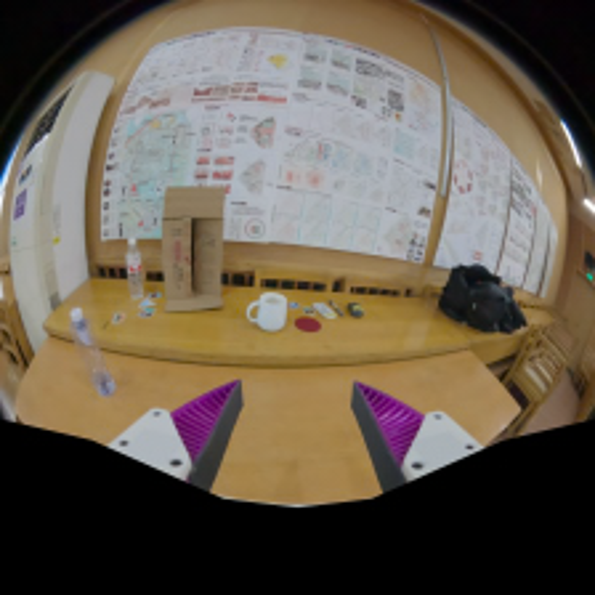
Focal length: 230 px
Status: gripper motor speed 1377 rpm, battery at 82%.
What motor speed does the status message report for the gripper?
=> The reported gripper motor speed is 1377 rpm.
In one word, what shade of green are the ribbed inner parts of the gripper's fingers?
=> Purple
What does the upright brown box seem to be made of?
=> It seems to be made of cardboard.
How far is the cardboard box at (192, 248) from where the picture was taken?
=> approx. 0.774 meters
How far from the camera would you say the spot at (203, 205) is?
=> approx. 0.682 meters
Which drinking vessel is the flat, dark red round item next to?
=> The white mug
